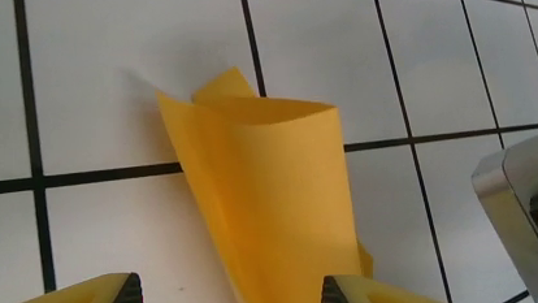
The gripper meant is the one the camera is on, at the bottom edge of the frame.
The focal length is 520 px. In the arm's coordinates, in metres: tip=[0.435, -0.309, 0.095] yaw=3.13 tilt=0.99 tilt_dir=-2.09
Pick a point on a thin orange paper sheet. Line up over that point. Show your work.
Thin orange paper sheet: at (263, 163)
Spot straight below the gripper: (69, 299)
Offset right in the image: about 0.043 m
Offset up in the image: about 0.040 m
Image right, in the arm's axes = (cos(yaw), sin(yaw)) = (cos(3.13), sin(3.13)) = (-1.000, 0.012)
Image up, in the arm's axes = (-sin(yaw), cos(yaw)) = (-0.012, -1.000)
Move = offset right * image right + offset up * image up = 0.043 * (-1.000, 0.012) + 0.040 * (-0.012, -1.000) = (-0.043, -0.039) m
Target = tip + move = (0.435, -0.309) + (-0.043, -0.039) = (0.392, -0.348) m
Length of the move = sqrt((-0.043)^2 + (-0.039)^2) = 0.058 m
Already lined up (within 0.02 m)? 0.058 >= 0.02, so no
